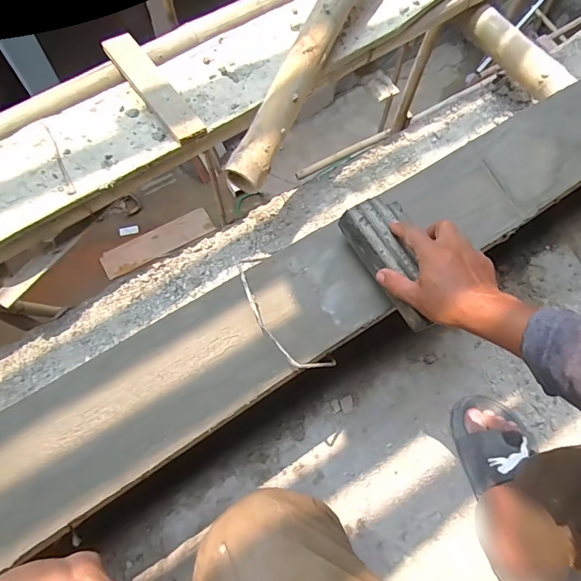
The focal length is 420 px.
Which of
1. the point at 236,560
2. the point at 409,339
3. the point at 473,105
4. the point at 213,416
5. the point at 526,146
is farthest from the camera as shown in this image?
the point at 473,105

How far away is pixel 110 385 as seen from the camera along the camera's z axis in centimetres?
47.5

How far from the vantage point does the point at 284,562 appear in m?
0.41

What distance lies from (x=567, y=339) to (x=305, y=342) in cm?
26.8

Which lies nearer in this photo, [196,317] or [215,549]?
[215,549]

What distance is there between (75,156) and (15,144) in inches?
4.19

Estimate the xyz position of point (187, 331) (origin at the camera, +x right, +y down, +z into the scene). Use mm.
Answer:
(-126, 50, 513)

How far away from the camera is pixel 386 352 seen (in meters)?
0.73

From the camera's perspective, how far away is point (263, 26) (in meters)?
0.79

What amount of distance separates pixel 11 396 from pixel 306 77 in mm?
700

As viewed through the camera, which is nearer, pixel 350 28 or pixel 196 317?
pixel 196 317

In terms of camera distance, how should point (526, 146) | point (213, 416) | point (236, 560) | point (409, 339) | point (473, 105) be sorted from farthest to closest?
1. point (473, 105)
2. point (409, 339)
3. point (526, 146)
4. point (213, 416)
5. point (236, 560)

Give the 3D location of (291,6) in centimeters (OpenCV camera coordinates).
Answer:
(0.2, -54.2, 80.3)

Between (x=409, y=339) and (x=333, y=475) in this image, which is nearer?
(x=333, y=475)

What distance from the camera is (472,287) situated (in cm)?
43.4

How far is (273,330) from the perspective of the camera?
512 millimetres

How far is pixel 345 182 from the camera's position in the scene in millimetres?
868

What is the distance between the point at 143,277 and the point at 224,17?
20.35 inches

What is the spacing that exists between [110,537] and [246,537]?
273 millimetres

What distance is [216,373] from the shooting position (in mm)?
495

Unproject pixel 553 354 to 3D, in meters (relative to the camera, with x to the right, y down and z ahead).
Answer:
(0.229, 0.056, 0.365)

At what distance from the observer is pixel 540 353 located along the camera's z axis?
0.37 m

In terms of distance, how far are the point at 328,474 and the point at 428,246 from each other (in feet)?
1.36
